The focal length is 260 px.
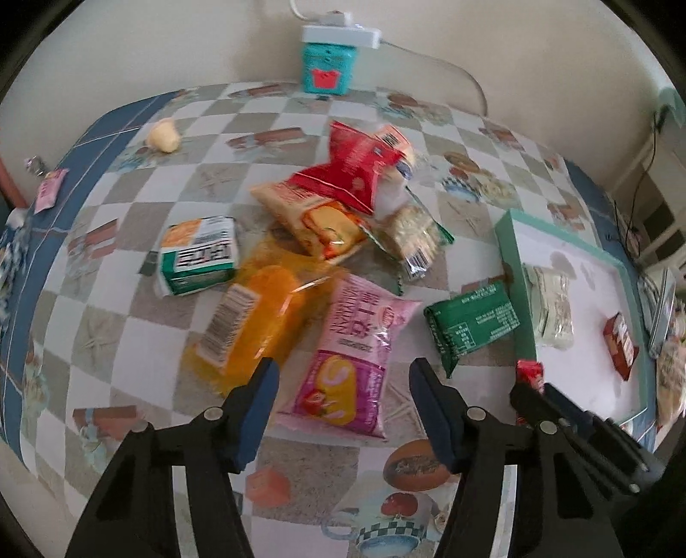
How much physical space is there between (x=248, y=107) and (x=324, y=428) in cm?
41.0

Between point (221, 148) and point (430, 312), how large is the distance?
28.8 centimetres

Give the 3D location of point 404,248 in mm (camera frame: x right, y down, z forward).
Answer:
(44, -33, 182)

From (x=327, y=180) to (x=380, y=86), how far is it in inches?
13.70

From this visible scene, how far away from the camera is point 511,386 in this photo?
0.178 meters

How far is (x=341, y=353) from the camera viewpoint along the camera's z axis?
14.1 cm

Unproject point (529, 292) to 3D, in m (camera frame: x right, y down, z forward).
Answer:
(0.185, -0.002, 0.212)

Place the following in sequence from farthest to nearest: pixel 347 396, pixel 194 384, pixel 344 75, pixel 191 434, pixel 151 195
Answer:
pixel 344 75, pixel 151 195, pixel 194 384, pixel 347 396, pixel 191 434

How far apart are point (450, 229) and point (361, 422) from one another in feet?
0.632

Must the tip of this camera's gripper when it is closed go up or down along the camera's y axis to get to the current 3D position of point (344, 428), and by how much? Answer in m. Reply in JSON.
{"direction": "down", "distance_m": 0.040}

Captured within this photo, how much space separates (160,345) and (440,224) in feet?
0.870

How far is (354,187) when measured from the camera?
188 millimetres

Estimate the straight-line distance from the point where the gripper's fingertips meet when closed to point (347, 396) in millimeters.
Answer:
19

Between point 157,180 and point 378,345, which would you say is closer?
point 378,345

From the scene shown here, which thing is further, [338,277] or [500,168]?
[500,168]

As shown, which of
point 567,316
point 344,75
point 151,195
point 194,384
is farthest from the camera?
point 344,75

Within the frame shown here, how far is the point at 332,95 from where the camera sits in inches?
13.11

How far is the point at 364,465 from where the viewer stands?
0.147 meters

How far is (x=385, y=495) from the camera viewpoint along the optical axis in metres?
0.138

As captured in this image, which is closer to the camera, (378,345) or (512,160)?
(378,345)

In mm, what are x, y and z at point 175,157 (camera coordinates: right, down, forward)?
(-206, -169, 245)

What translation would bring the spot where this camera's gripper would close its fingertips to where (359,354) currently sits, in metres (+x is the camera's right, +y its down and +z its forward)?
(0.009, -0.003, 0.009)

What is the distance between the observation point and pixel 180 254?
0.539 ft

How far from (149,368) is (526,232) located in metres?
0.385

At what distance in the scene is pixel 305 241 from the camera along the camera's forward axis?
0.188 metres

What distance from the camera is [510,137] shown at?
0.351 meters

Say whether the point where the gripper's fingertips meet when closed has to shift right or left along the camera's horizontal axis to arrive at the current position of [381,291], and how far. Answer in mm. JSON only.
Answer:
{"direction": "right", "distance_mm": 26}
